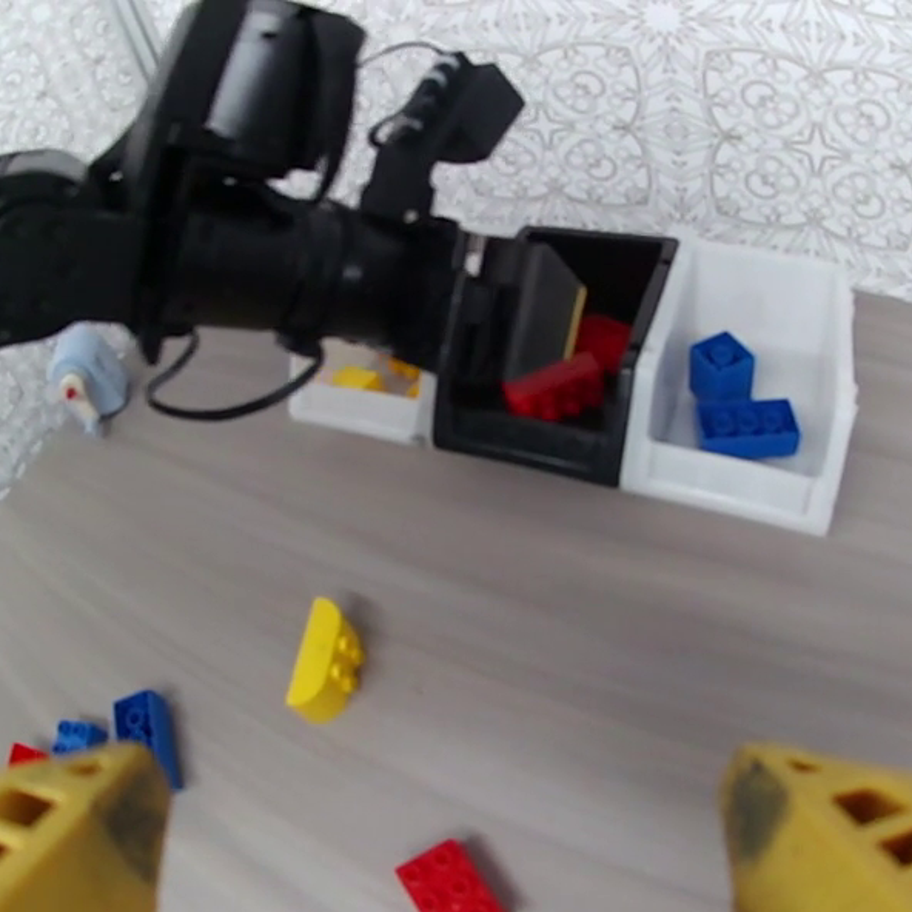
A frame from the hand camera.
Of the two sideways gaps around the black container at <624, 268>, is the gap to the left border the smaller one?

no

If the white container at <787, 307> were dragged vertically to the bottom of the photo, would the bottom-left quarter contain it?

no

